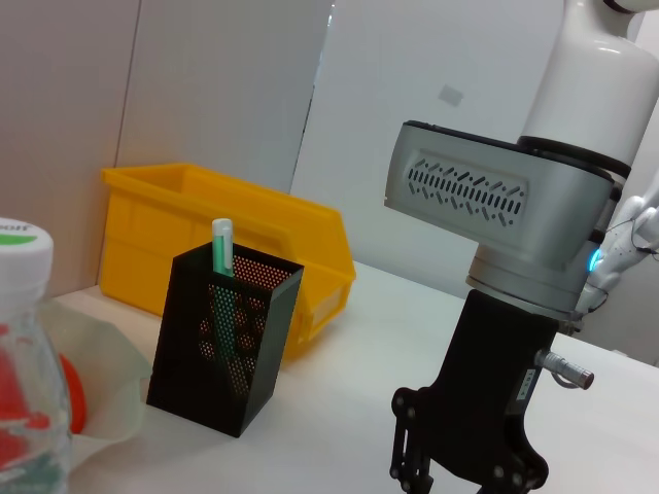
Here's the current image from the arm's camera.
Prompt: What's the z-distance of the pen holder at (221, 351) from the camera? Reply in plain English.
Response: The estimated depth of the pen holder at (221, 351) from the camera is 41.8cm.

Prompt: Relative to the camera, is point (197, 121) farther off than point (282, 149)?
Response: no

Prompt: Compute the depth of the bottle at (21, 360) in camera coordinates. Reply in plain English.
Response: The depth of the bottle at (21, 360) is 18.7cm.

Prompt: Point (601, 293) is how far from the camera? Reply in plain English.
Response: The depth of point (601, 293) is 195.6cm.

